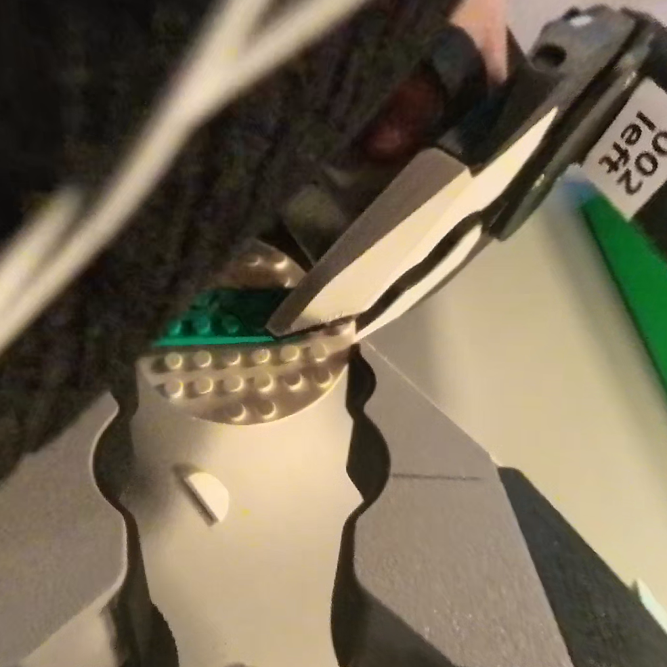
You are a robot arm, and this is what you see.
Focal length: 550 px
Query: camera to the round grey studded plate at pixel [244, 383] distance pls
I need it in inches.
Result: 5.6 in
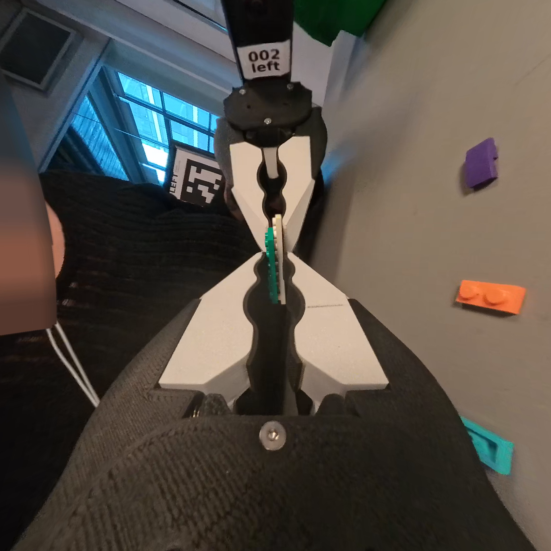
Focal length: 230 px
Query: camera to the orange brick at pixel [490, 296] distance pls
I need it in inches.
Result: 2.8 in
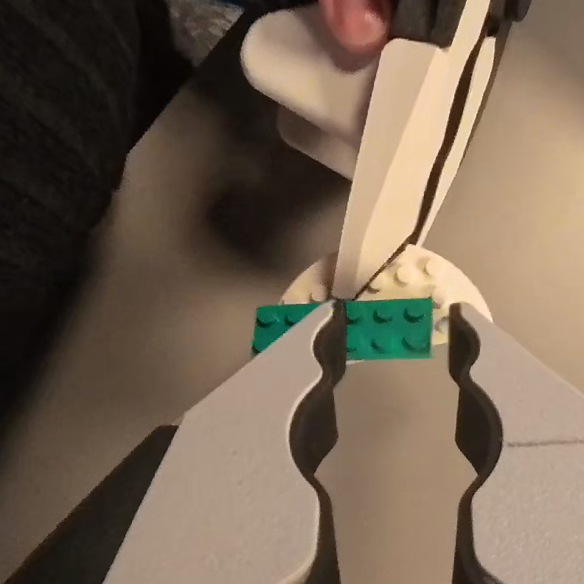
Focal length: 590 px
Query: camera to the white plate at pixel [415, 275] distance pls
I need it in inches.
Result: 6.2 in
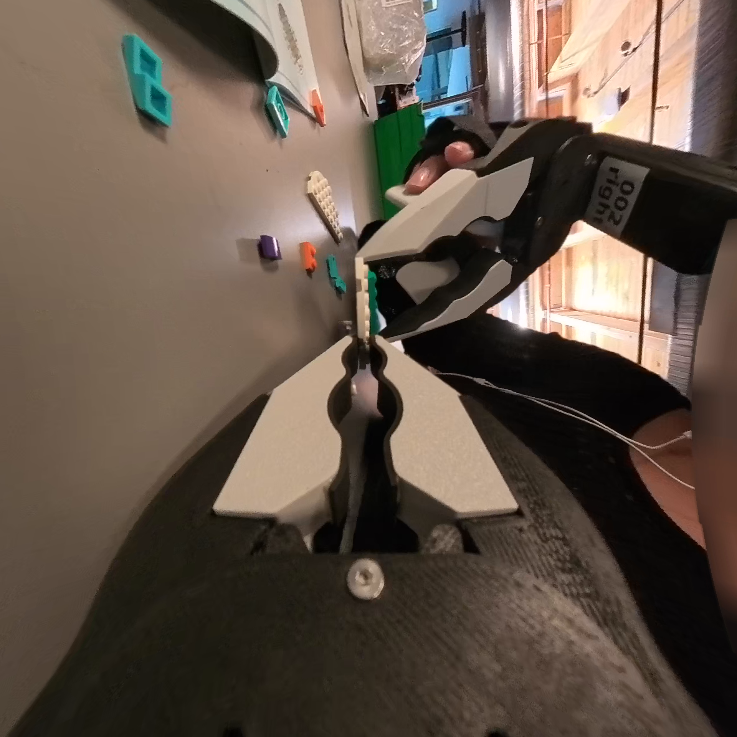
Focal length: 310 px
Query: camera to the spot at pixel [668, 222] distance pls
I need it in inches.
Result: 6.2 in
